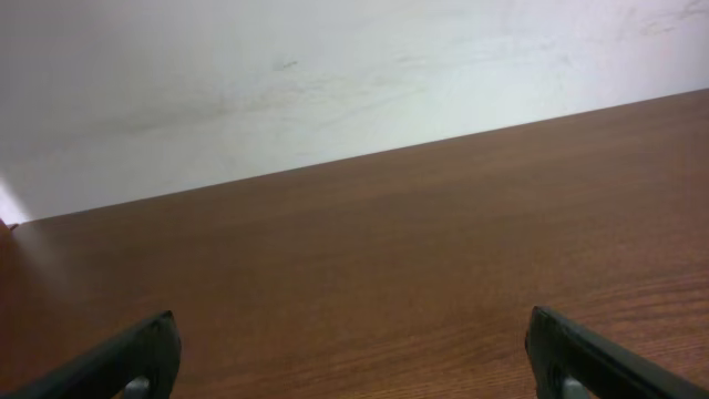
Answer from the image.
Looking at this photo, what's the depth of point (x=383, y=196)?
About 0.492m.
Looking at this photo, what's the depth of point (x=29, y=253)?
About 0.519m.
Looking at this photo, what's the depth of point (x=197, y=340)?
About 0.323m.
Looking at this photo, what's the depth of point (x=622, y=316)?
About 0.276m.
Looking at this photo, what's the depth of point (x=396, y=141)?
About 0.624m.
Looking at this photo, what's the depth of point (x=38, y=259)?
About 0.499m.
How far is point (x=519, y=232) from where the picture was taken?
About 0.383m.
